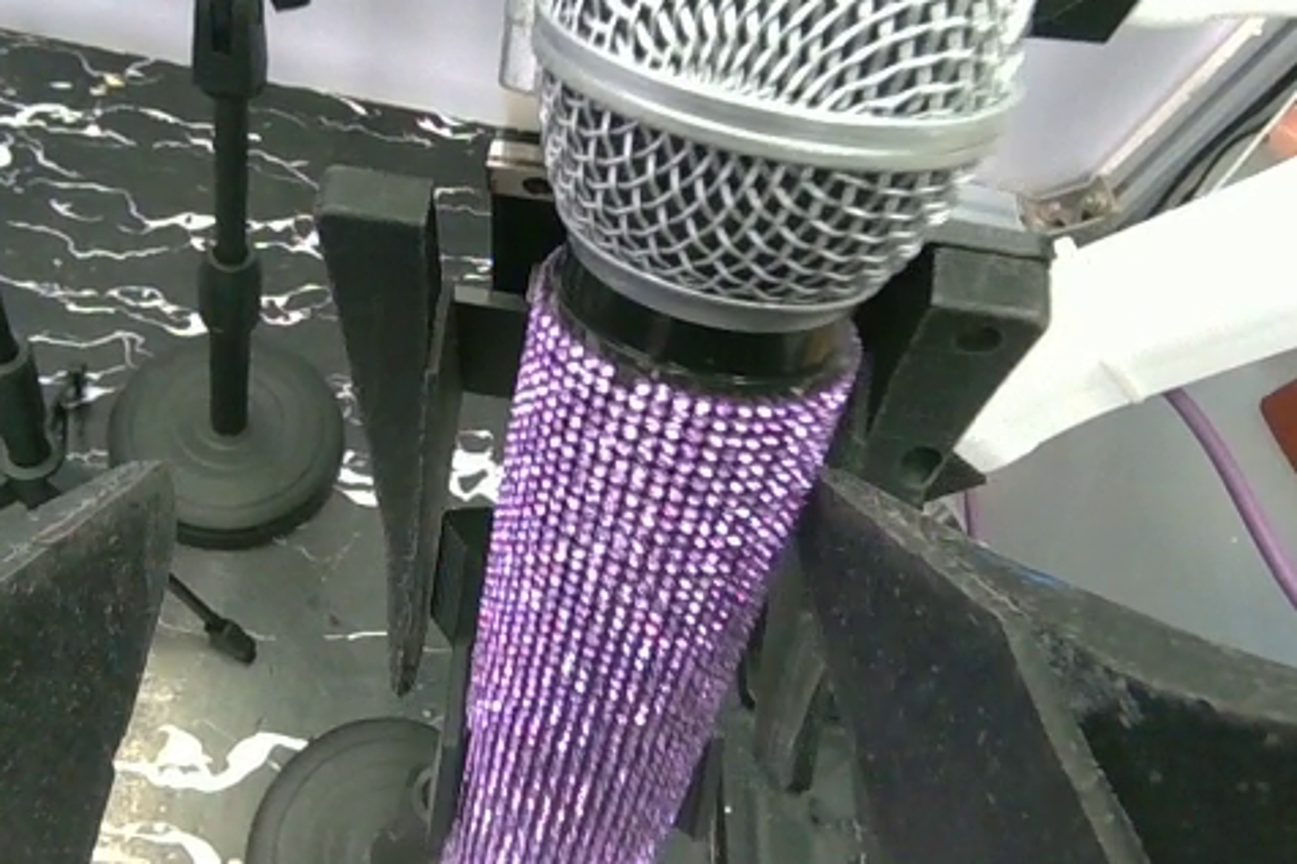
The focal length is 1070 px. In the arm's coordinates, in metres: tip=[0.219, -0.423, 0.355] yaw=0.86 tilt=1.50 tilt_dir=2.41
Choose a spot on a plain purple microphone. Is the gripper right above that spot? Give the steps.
Plain purple microphone: pixel (780, 23)
Spot straight below the gripper: (484, 490)
Error right in the picture ≈ 0.011 m
Error up in the picture ≈ 0.007 m
Picture right, in the arm's axes = (cos(yaw), sin(yaw)) = (cos(0.86), sin(0.86)) = (0.652, 0.758)
Picture up, in the arm's axes = (-sin(yaw), cos(yaw)) = (-0.758, 0.652)
Move = error right · picture right + error up · picture up = 0.011 · (0.652, 0.758) + 0.007 · (-0.758, 0.652) = (0.002, 0.013) m
Goal = tip + move = (0.219, -0.423) + (0.002, 0.013) = (0.221, -0.410) m
Distance to move = √(0.002² + 0.013²) = 0.013 m
Lined up (within 0.02 m)? 0.013 < 0.02, so yes
